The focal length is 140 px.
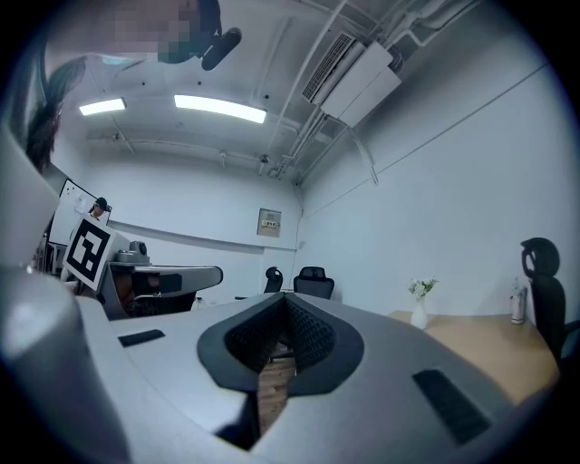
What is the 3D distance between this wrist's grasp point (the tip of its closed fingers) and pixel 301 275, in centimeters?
171.8

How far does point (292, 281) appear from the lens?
2.608 metres

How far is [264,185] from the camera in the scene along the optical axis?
2.824 metres

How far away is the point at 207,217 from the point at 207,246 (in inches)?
20.89

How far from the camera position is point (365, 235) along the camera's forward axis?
1411 mm

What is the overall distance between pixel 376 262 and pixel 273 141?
253.6cm

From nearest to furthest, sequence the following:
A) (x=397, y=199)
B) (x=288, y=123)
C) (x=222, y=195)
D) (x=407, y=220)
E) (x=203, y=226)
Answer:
(x=407, y=220) < (x=397, y=199) < (x=288, y=123) < (x=203, y=226) < (x=222, y=195)

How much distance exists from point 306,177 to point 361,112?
175.1 centimetres

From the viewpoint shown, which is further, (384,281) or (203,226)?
(203,226)

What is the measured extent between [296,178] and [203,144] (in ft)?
6.618

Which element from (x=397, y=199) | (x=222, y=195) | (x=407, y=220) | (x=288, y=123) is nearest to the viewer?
(x=407, y=220)

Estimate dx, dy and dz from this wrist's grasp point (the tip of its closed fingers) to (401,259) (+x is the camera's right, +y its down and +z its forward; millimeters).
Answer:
(1019, 229, 878)

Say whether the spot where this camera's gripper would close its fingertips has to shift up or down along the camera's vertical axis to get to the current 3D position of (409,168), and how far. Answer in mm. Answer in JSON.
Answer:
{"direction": "up", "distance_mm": 613}

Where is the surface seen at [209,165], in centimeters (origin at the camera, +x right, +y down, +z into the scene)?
(-161.0, -129.8, 248.1)

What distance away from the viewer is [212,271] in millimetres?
149

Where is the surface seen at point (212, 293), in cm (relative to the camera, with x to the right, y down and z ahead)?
(-133.1, 116.7, 212.4)

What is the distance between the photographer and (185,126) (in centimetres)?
178.8

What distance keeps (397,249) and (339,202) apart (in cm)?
105.8

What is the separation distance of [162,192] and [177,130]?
48.37 inches

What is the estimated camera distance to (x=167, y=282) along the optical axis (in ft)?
0.351

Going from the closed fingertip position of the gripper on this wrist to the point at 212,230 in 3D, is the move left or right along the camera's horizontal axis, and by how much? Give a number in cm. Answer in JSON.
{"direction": "left", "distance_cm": 134.1}

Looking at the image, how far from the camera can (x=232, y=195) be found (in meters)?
2.541

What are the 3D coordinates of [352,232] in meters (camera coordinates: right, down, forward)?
(0.813, 0.058, 1.596)

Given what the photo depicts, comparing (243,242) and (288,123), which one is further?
(243,242)

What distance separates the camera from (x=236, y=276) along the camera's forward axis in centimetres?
234.9

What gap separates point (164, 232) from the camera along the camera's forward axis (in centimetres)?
202.6

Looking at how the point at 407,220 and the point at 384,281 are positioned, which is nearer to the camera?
the point at 407,220
